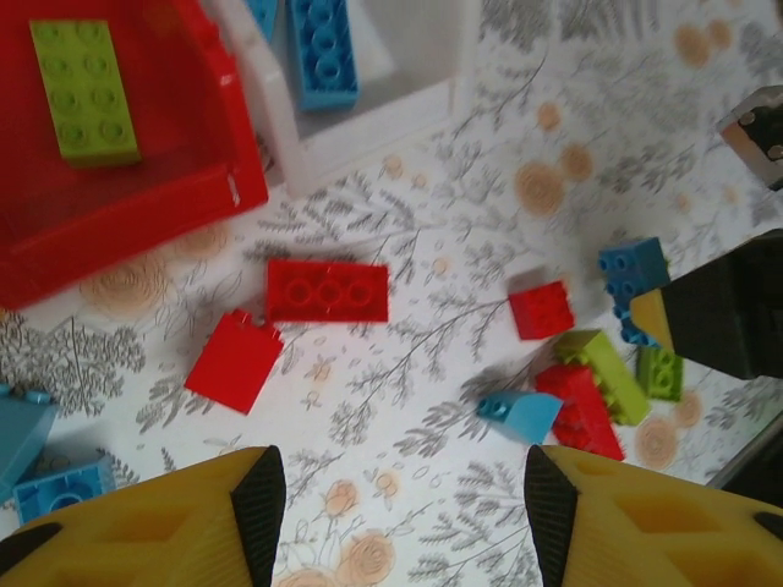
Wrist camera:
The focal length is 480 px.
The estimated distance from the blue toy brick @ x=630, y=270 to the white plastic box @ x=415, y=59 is 177 mm.
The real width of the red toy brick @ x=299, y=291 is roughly 31 mm.
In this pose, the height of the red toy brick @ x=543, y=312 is 21 mm.
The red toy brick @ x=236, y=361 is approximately 30 mm in width.
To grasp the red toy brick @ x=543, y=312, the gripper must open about 34 mm.
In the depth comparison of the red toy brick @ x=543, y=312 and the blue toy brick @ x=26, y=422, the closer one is the blue toy brick.
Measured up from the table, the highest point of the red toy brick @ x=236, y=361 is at 32 mm.
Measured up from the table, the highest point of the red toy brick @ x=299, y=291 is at 22 mm.
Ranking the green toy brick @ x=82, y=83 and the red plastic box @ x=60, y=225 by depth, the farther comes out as the green toy brick.
